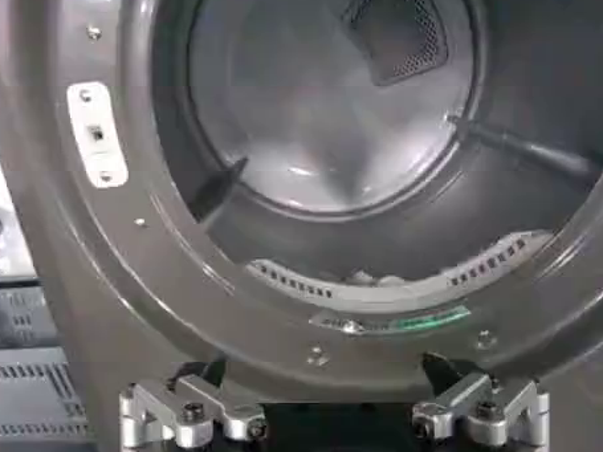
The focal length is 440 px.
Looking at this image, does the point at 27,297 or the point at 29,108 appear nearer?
the point at 29,108

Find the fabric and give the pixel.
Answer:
(386,282)

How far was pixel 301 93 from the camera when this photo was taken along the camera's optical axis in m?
0.139

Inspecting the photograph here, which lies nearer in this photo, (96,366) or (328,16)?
(96,366)

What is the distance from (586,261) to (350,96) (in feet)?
0.315

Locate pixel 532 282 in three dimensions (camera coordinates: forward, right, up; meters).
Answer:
(0.059, 0.031, -0.008)

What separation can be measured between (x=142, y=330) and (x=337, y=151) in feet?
0.325

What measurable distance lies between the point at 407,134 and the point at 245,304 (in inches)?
3.88

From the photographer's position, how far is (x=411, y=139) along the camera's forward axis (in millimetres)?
138

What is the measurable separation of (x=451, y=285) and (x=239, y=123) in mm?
98

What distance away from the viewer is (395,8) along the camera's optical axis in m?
0.130

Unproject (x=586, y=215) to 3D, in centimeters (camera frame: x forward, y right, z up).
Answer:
(5.6, 3.6, 0.1)

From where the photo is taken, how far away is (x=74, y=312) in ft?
0.179

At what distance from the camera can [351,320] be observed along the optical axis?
0.198 ft

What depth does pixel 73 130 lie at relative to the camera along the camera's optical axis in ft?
0.157

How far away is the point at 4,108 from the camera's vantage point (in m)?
0.046

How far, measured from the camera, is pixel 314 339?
59 millimetres
